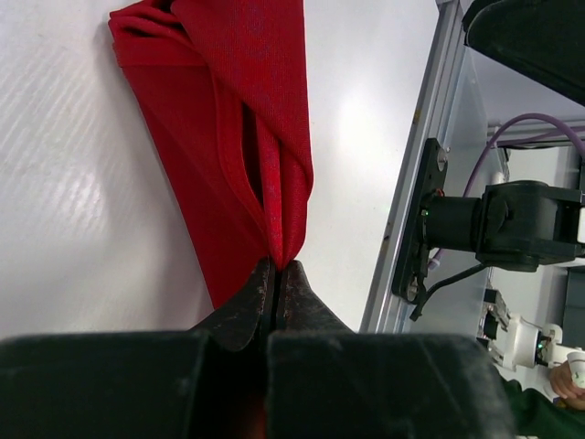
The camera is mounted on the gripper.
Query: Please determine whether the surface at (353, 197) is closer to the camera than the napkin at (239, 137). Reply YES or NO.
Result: NO
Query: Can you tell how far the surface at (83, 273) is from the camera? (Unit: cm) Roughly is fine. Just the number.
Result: 14
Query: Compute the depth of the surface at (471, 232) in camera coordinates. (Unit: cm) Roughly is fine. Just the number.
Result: 38
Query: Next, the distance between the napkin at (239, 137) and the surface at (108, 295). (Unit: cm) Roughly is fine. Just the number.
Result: 9
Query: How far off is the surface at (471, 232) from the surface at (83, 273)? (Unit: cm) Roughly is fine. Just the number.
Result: 36
